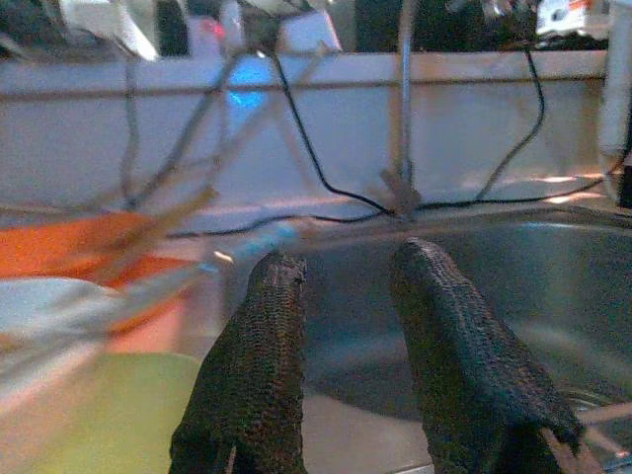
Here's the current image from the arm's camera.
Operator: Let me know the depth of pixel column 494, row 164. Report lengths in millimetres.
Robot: 638
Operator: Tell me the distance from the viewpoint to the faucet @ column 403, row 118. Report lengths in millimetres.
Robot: 540
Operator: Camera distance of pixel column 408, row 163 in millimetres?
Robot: 553
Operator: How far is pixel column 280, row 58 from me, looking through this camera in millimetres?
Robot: 503
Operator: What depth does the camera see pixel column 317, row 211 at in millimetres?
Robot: 579
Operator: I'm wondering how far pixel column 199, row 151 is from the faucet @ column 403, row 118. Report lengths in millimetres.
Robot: 275
